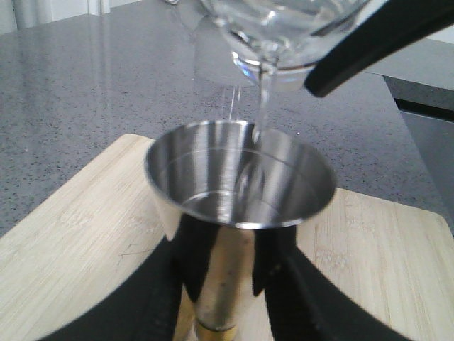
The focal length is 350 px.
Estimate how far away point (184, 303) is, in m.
0.123
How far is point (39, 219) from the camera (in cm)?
20.6
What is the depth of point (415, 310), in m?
0.198
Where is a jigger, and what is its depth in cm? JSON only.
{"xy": [234, 195], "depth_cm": 11.7}
